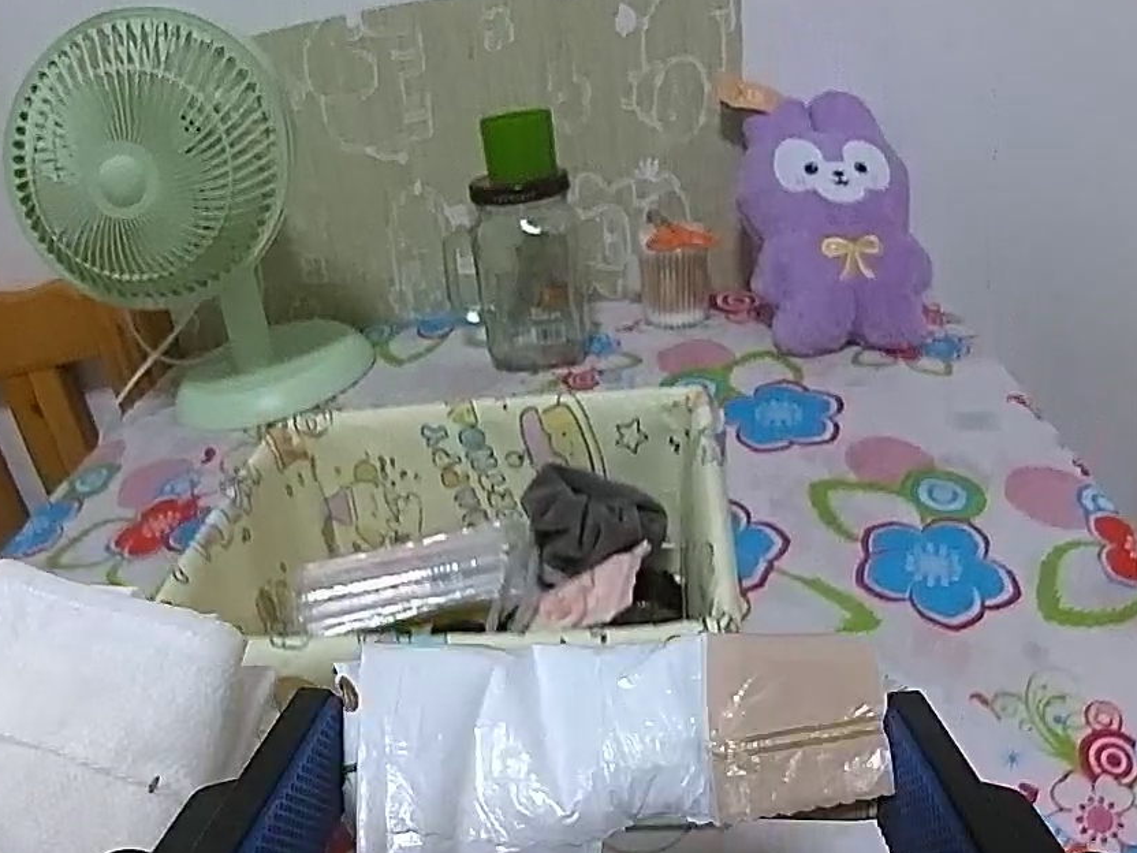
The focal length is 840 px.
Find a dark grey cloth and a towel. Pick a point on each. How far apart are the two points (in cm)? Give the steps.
Dark grey cloth: pixel (588, 518), depth ≈ 33.0 cm
Towel: pixel (64, 716), depth ≈ 11.1 cm
Difference across the image ≈ 8.3 cm
Depth difference = 33.0 - 11.1 = 21.9 cm
Straight-line distance = sqrt(difference across the image^2 + depth difference^2) = sqrt(8.3^2 + 21.9^2) = 23.4 cm
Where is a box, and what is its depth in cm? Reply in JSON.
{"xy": [330, 481], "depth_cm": 37.7}
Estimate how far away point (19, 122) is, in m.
0.426
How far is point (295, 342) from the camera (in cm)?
67.1
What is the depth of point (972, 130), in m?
0.649
